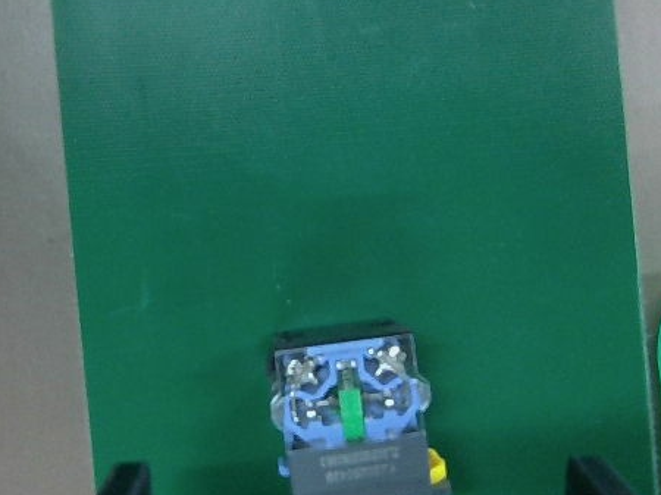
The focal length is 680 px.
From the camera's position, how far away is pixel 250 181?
163mm

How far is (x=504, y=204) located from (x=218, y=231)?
0.07 meters

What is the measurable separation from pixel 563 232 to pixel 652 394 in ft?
0.33

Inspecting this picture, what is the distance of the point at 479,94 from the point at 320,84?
3.9 cm

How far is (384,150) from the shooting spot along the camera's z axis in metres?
0.17

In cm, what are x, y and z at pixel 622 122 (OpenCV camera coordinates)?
(7.3, -3.1, 17.2)

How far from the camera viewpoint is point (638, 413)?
17.8cm

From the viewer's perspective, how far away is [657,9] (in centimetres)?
23.7

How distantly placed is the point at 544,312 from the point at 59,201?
0.16 metres

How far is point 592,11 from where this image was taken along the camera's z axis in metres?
0.17

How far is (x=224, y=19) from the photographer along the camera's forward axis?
0.16 m

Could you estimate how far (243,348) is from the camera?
16.5cm

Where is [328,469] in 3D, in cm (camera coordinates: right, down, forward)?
(-0.1, 5.3, 16.4)

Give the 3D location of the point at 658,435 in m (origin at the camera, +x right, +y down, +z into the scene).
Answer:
(0.113, 0.065, 0.239)

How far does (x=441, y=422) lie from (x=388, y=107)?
7.9 cm

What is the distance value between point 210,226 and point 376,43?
60 millimetres

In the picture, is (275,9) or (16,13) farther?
(16,13)

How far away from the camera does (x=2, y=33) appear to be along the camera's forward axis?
220 millimetres

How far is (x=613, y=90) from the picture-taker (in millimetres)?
170

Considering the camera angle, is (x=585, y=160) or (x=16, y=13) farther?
(x=16, y=13)

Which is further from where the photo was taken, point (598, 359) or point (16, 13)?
point (16, 13)
